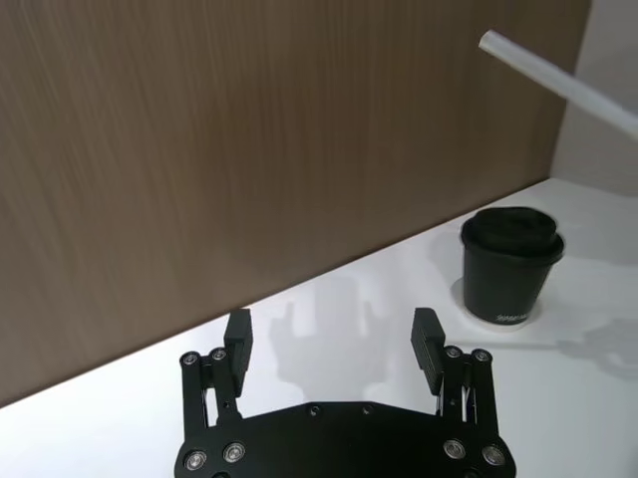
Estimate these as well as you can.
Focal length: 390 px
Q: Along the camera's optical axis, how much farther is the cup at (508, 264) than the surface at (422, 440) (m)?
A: 0.225 meters.
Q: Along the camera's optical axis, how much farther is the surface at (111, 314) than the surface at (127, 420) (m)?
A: 0.056 meters.
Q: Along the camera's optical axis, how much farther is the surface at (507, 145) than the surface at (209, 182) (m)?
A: 0.263 meters.
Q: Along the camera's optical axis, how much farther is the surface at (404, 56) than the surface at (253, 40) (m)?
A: 0.102 meters.
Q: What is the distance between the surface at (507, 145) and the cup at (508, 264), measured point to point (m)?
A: 0.363 meters.
